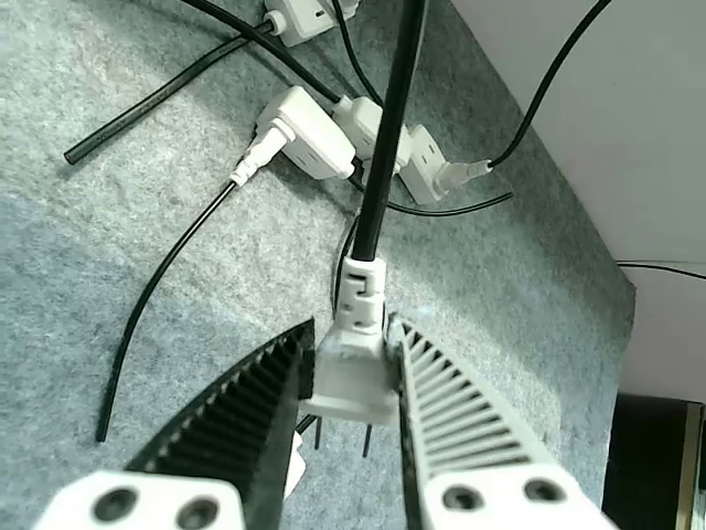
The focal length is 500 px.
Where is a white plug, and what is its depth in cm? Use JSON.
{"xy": [320, 148], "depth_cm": 26.0}
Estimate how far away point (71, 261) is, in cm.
20.4
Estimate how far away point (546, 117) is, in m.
0.481
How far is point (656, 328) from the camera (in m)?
0.778
